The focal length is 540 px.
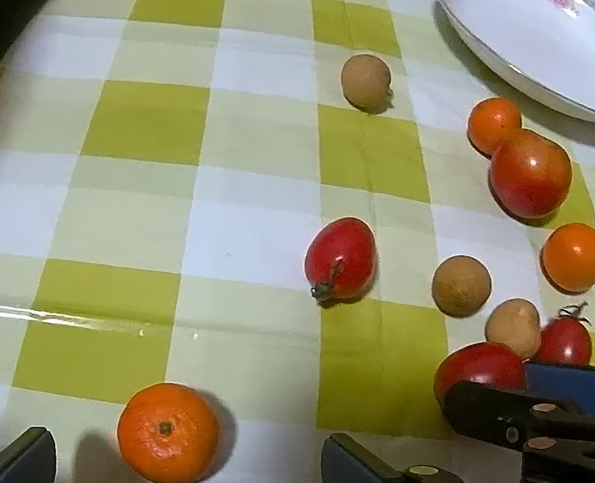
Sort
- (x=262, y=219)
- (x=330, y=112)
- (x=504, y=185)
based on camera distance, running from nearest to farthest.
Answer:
(x=262, y=219)
(x=504, y=185)
(x=330, y=112)

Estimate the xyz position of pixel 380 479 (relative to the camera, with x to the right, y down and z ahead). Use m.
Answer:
(0.019, 0.048, 0.104)

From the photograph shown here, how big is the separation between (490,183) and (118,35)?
8.66 inches

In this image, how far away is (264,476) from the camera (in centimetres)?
17.1

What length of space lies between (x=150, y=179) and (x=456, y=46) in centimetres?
23.2

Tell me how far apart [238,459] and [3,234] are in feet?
0.436

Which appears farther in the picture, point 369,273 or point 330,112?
point 330,112

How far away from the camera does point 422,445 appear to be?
0.189 metres

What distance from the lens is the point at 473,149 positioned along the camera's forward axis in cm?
28.7

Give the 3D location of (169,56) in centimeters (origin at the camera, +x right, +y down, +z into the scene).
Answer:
(-6.6, -10.4, 28.2)

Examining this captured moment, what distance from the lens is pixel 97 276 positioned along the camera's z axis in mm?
200

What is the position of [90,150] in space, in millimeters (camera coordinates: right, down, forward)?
(-94, -44, 235)

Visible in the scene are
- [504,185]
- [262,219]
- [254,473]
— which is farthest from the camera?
[504,185]

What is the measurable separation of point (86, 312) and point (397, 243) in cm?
13.5

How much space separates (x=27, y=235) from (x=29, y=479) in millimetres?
126

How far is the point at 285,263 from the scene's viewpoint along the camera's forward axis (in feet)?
0.726

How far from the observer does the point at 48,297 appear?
0.191 metres

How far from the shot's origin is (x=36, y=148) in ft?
0.754

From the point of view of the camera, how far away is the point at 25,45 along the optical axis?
0.885 ft

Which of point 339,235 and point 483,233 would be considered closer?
point 339,235

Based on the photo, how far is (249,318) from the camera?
204 mm

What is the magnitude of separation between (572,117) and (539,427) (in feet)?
0.777

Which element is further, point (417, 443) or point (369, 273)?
point (369, 273)
